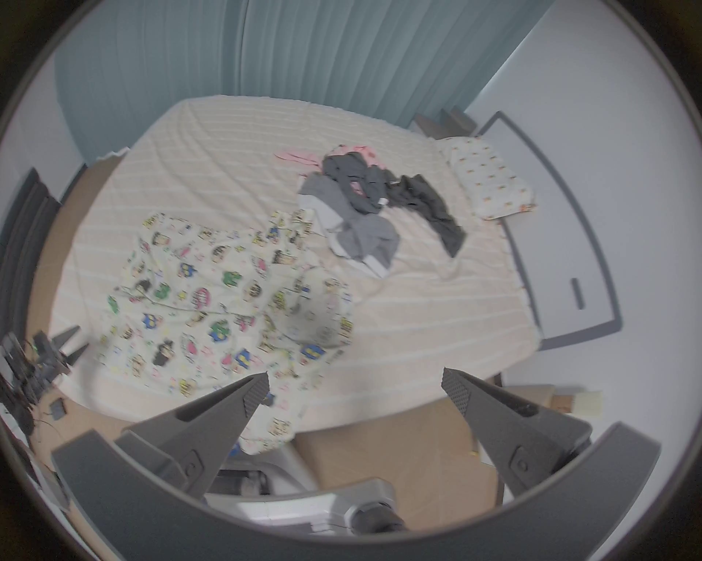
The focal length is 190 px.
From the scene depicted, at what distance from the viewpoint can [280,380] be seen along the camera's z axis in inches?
13.54

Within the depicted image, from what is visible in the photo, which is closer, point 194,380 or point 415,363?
point 194,380

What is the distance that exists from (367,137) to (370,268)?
29.67 inches

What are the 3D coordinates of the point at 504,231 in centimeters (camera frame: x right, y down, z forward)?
(92.3, -29.7, 92.5)

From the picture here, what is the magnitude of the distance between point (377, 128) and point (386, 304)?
1021 millimetres

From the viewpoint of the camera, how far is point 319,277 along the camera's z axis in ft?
1.423

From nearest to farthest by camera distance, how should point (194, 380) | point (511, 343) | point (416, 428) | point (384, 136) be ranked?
point (194, 380)
point (511, 343)
point (416, 428)
point (384, 136)

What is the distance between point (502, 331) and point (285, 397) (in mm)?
803

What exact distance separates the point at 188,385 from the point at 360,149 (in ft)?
3.001

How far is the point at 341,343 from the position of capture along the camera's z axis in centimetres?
41.7

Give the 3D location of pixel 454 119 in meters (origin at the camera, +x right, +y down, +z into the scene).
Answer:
(0.844, -1.307, 1.124)

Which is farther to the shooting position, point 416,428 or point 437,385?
point 416,428

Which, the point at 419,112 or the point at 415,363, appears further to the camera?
the point at 419,112

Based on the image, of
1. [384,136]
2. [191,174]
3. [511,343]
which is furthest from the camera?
[384,136]

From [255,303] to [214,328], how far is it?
10.5 cm

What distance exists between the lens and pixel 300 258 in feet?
1.473

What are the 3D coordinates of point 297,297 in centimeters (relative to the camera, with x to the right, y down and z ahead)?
(-12.1, 3.7, 41.7)

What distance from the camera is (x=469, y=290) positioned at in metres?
0.626

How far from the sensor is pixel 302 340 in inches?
15.39

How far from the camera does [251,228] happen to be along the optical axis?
45.5 cm

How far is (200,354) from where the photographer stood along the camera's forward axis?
0.312 metres

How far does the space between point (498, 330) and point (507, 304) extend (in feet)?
0.533

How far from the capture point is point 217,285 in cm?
37.9
